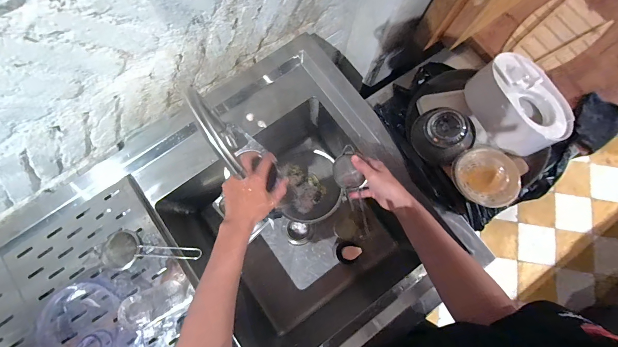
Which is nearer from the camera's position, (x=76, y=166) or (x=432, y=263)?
(x=432, y=263)

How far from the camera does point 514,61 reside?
64.1 centimetres

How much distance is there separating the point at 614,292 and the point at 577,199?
19.75 inches

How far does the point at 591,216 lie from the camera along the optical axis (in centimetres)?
143.2

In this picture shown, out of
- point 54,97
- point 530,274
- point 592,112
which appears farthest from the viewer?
point 530,274

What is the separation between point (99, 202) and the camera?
26.26 inches

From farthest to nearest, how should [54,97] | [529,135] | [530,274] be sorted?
[530,274]
[529,135]
[54,97]

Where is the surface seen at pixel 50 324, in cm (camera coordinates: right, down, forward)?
(-54.7, 32.1, 59.9)

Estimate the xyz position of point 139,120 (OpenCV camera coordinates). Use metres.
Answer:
(-0.430, -0.134, 0.716)

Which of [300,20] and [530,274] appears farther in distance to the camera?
[530,274]

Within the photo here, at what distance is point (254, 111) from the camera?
2.427 ft

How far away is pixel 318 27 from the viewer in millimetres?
859

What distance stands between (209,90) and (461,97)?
0.672 meters

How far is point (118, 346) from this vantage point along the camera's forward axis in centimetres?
60.0

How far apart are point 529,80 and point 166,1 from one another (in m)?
0.768

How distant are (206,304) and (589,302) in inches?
73.98

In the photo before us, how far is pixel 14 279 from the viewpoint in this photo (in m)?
0.627

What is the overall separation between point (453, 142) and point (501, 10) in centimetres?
42.3

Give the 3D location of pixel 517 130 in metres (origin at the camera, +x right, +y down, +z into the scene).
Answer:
(0.447, -0.092, 0.607)

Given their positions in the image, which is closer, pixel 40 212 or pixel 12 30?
pixel 12 30

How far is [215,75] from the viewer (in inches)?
29.82

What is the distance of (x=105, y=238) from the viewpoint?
648mm

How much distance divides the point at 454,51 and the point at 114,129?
2.968 feet
